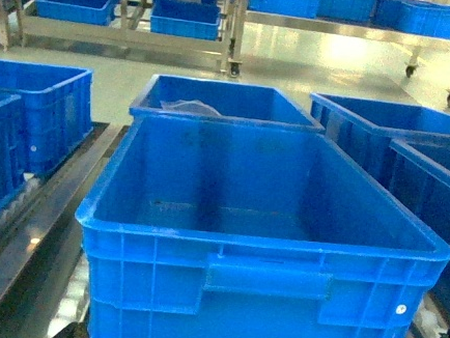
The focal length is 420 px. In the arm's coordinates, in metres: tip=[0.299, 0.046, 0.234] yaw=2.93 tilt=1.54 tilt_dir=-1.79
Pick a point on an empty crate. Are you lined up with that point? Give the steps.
Empty crate: at (252, 252)
Where the gripper would land if it went straight down: below the picture
Error right in the picture ≈ 0.039 m
Error up in the picture ≈ 0.195 m
Picture right, in the arm's axes = (cos(yaw), sin(yaw)) = (cos(2.93), sin(2.93)) = (-0.978, 0.210)
Picture up, in the arm's axes = (-sin(yaw), cos(yaw)) = (-0.210, -0.978)
Move = error right × picture right + error up × picture up = 0.039 × (-0.978, 0.210) + 0.195 × (-0.210, -0.978) = (-0.079, -0.183) m
New position = tip + move = (0.299, 0.046) + (-0.079, -0.183) = (0.220, -0.137) m
Length of the move = √((-0.079)² + (-0.183)²) = 0.199 m
Lined up (within 0.02 m)? 0.199 ≥ 0.02, so no
